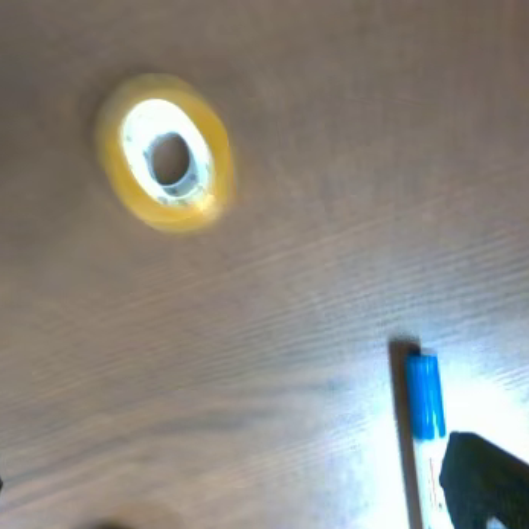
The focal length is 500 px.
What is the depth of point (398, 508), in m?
0.236
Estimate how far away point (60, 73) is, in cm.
21.2
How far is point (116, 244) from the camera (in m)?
0.219
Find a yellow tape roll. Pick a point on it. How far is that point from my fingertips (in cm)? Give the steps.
Where the fingertips would meet: at (221, 454), depth ≈ 9.5 cm
Yellow tape roll: at (154, 112), depth ≈ 19.8 cm
Ahead = object depth - fingertip depth = 19.8 - 9.5 = 10.3 cm
Right of the fingertips ≈ -2.7 cm
Down from the fingertips ≈ -9.9 cm
Total distance = sqrt(ahead^2 + right^2 + down^2) = sqrt(10.3^2 + (-2.7)^2 + (-9.9)^2) = 14.5 cm
